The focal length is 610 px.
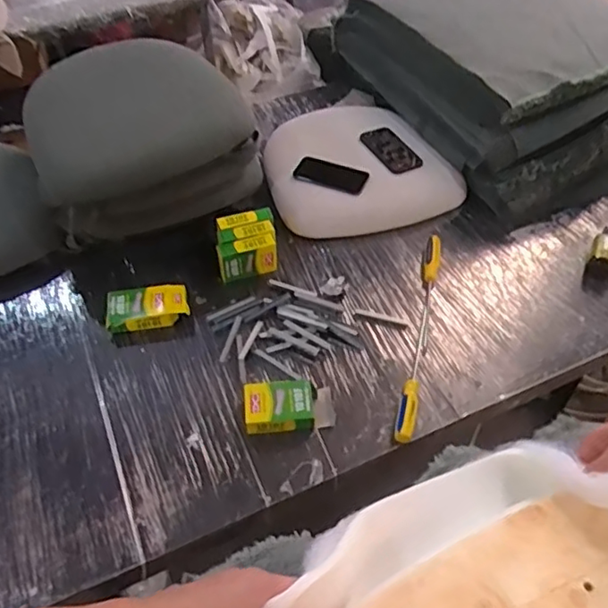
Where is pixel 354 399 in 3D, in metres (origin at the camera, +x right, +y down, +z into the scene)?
(0.086, 0.161, 1.030)

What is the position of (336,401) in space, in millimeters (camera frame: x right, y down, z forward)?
(55, 165, 1023)

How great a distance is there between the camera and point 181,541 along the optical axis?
87.7 cm

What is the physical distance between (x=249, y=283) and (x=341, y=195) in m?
0.30

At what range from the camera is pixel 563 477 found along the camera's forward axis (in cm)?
55.6

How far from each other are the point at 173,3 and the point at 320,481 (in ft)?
6.50

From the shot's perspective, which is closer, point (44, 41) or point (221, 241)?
point (221, 241)

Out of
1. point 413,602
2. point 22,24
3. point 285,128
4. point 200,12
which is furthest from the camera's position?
point 200,12

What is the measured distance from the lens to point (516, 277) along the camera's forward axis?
1.24m

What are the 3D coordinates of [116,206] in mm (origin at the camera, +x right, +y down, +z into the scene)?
(-371, -194, 1206)

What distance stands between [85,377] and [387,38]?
1101 millimetres

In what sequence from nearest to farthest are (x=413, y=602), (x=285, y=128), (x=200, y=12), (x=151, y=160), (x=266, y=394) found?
(x=413, y=602) < (x=266, y=394) < (x=151, y=160) < (x=285, y=128) < (x=200, y=12)

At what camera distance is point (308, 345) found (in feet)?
3.65

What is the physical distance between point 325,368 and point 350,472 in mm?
196

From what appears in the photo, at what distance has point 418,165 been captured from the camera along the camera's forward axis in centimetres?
136.9

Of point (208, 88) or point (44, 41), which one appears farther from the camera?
point (44, 41)

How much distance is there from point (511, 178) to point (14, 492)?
112.1 centimetres

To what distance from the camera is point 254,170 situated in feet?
4.50

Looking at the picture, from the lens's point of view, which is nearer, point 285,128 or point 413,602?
point 413,602

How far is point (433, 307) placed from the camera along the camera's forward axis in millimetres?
1169

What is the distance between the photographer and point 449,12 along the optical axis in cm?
141.5

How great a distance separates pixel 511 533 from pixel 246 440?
534 millimetres

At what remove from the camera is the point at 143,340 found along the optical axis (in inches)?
45.21
